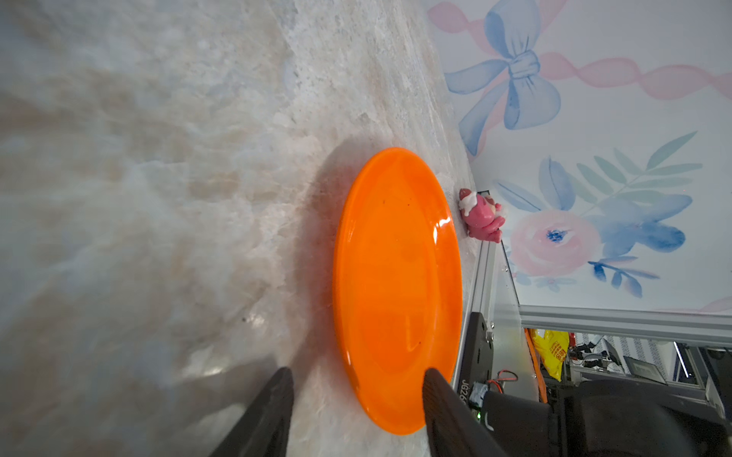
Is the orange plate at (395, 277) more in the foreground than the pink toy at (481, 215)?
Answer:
Yes.
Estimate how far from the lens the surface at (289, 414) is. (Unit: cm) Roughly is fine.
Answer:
Looks like 9 cm.
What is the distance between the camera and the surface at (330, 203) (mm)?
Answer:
Looks like 132 mm.
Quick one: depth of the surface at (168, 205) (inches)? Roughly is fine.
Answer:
Depth: 3 in.
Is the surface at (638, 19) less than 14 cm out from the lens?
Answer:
No.
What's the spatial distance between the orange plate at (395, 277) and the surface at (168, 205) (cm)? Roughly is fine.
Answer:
roughly 12 cm
